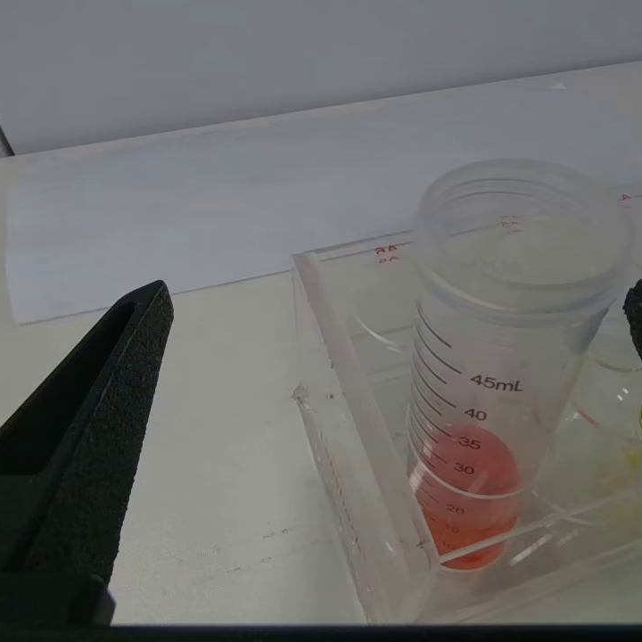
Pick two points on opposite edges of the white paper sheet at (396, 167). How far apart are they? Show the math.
Physical size: about 31.7 cm
Edge pixels: (7, 246), (620, 123)
Size in pixels = sqrt((620 - 7)^2 + (246 - 123)^2) = 625 px
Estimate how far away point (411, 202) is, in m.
0.272
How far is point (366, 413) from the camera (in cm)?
11.7
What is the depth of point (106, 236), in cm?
24.9
